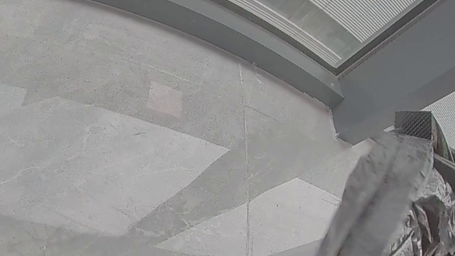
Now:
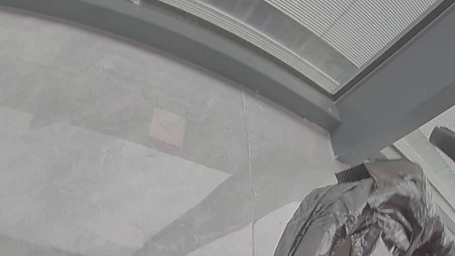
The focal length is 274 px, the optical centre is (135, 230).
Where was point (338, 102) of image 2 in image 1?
[340, 77]
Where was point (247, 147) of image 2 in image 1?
[242, 124]
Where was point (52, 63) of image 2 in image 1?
[29, 37]
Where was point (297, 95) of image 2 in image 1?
[298, 69]
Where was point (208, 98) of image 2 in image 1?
[201, 71]
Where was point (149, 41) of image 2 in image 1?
[136, 10]
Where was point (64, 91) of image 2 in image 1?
[41, 67]
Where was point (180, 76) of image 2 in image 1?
[170, 48]
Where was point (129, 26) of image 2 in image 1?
out of view
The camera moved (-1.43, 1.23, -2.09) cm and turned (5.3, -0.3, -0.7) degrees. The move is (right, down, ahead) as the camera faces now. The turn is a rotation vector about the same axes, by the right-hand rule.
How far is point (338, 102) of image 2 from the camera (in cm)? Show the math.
In image 1: (340, 77)
Lens distortion: too large to triangulate
Depth ≈ 43.8 cm
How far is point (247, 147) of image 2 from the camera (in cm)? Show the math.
In image 1: (242, 124)
Lens distortion: too large to triangulate
Depth ≈ 36.7 cm
